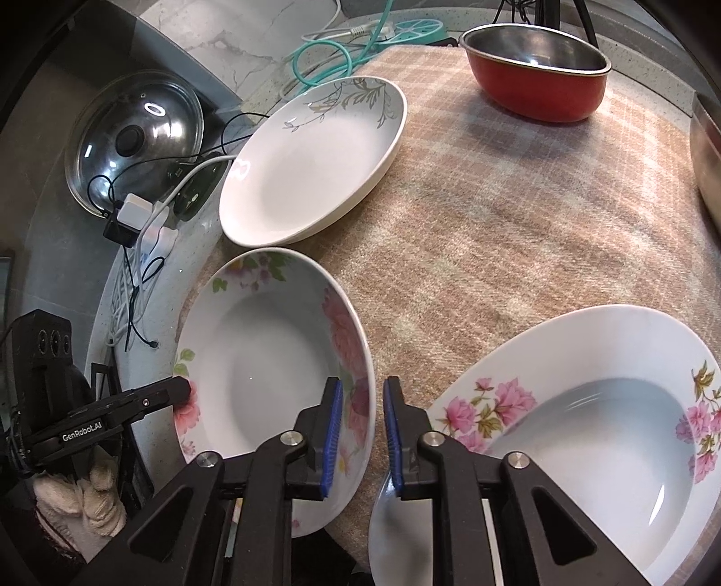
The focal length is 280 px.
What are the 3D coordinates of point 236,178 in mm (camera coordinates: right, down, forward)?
(-119, -127, 223)

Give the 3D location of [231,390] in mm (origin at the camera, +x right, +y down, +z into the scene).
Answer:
(-95, 58, 183)

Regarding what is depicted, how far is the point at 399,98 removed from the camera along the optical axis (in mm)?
153

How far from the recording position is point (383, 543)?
0.095m

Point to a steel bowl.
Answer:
(708,157)

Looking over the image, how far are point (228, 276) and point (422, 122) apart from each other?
18.5 cm

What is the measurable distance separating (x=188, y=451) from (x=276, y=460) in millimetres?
153

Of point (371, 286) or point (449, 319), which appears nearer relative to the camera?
point (449, 319)

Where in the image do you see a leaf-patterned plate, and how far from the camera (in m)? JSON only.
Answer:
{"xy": [311, 162], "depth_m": 0.212}

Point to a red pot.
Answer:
(536,67)

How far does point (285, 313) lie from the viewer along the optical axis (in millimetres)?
171

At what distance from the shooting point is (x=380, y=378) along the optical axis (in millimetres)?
144

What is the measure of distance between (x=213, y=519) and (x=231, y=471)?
0.019m

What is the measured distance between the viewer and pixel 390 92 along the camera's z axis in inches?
6.35

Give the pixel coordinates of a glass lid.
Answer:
(134, 139)

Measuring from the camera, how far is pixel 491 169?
140mm

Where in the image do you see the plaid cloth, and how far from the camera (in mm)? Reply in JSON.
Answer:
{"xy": [517, 225], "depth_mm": 129}

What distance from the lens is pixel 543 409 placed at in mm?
90

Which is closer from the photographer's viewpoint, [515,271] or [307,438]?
[307,438]

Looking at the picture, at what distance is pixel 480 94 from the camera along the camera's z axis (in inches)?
6.18

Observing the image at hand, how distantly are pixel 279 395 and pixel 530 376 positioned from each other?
14.2cm

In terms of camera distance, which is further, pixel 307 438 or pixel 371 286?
pixel 371 286
